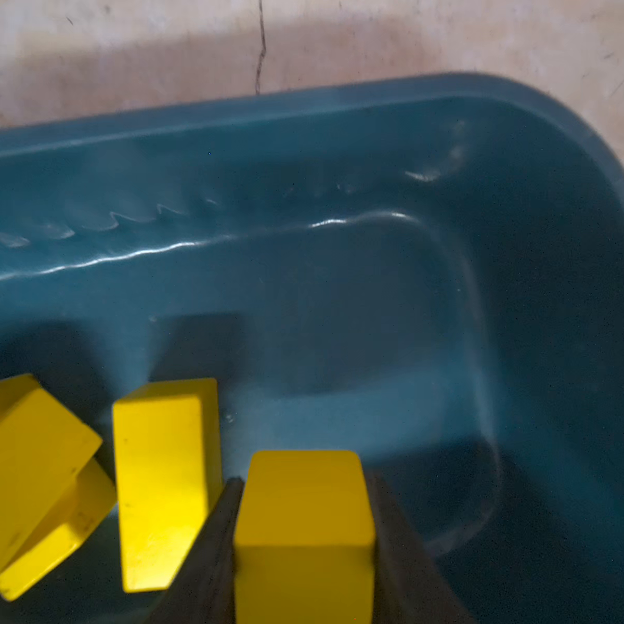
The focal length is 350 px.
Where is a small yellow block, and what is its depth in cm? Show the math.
Location: (306, 523)
Opposite edges: (234, 537), (375, 537)
Size in pixels = 375 - 234 = 141 px
Actual size ≈ 2.7 cm
Distance from the camera = focal length · actual size / size in pixels = 350 · 2.7 / 141 = 6.7 cm
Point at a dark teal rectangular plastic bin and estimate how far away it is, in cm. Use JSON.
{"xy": [382, 252], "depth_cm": 14.5}
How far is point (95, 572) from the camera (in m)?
0.14
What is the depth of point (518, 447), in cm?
14.6
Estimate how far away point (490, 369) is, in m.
0.15
